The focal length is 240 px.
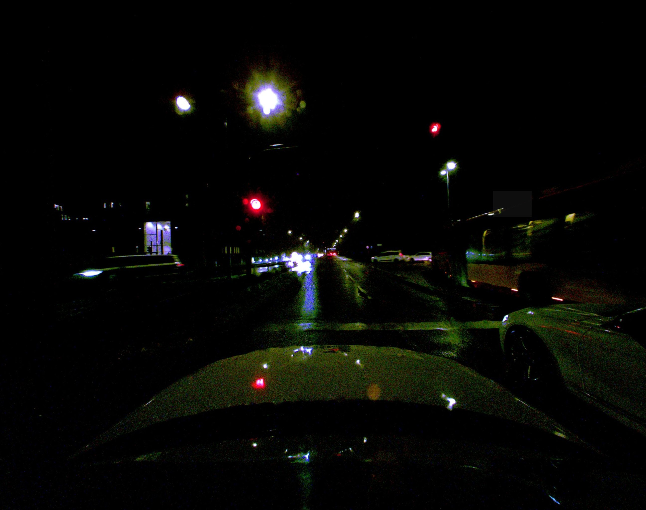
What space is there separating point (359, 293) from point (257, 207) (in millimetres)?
4992

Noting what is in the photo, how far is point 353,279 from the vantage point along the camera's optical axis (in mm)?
14582

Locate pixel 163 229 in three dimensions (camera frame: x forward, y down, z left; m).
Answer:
(28.62, -2.82, 19.37)

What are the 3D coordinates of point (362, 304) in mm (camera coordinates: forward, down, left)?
(7342, 1527, -1052)

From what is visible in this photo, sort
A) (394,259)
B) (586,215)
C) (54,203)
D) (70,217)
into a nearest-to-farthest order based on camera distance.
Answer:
(54,203)
(70,217)
(586,215)
(394,259)

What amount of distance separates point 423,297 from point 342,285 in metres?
4.59

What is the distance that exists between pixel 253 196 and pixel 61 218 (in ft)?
20.1

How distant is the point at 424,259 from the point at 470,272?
27.2 metres

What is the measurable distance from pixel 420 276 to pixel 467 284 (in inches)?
230

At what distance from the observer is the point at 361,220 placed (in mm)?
58577

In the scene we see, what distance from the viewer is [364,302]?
7.66 m

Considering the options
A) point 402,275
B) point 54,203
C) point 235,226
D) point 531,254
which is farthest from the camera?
point 235,226

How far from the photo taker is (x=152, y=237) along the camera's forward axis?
2802 centimetres

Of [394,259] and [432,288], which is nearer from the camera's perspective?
[432,288]

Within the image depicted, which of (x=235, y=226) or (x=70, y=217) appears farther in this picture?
(x=235, y=226)

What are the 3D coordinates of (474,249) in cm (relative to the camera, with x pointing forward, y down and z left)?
(903, -16, -548)

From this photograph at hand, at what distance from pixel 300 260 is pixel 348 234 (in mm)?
23385

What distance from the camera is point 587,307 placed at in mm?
2462

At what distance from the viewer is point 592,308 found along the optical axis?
242 cm

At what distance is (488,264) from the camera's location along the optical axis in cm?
791

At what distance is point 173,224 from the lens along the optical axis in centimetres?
4264

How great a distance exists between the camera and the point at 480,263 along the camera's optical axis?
8.36 meters

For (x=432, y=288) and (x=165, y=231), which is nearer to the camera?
(x=432, y=288)
